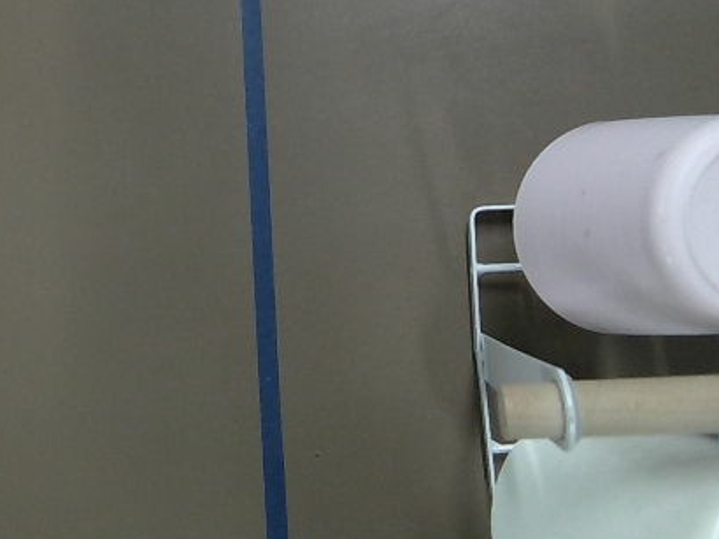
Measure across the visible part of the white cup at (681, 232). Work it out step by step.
Actual span ≈ 6.0 cm
Edge pixels: (681, 116), (681, 332)
Span in the image = 332 − 116 = 216 px
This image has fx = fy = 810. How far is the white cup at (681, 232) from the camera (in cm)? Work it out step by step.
Distance from the camera = focal length × actual span ÷ span in the image = 810 × 6.0 ÷ 216 = 22.5 cm
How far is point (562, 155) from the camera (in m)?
0.270
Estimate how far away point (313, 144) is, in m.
0.386
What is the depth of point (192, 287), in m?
0.387
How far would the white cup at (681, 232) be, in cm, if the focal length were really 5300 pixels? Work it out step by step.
Distance from the camera = focal length × actual span ÷ span in the image = 5300 × 6.0 ÷ 216 = 147.2 cm
